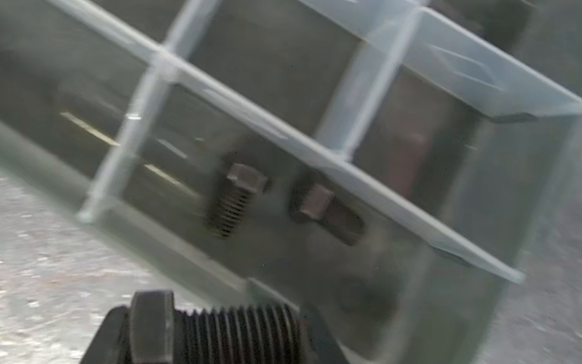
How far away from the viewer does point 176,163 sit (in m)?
0.20

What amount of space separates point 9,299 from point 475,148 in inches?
9.00

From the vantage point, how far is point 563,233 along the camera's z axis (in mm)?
245

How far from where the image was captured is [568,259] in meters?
0.25

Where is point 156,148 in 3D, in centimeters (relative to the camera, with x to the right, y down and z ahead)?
(-6.3, -1.5, 19.6)

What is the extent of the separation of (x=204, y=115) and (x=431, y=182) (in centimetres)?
11.3

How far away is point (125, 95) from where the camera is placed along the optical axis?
19.2cm

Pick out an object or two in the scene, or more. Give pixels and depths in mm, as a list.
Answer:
- black screw [195, 354]: 94 mm

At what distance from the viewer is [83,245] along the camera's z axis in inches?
7.69

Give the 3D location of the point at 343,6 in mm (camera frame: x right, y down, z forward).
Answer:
(23, -74, 189)

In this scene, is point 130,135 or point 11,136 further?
point 11,136

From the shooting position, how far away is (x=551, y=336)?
0.804 feet

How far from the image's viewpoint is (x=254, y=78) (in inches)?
8.06

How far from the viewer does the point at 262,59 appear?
205 mm

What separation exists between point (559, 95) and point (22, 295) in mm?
235

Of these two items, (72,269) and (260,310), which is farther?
(72,269)

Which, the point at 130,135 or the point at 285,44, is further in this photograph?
the point at 285,44

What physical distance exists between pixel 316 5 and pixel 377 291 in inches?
5.06
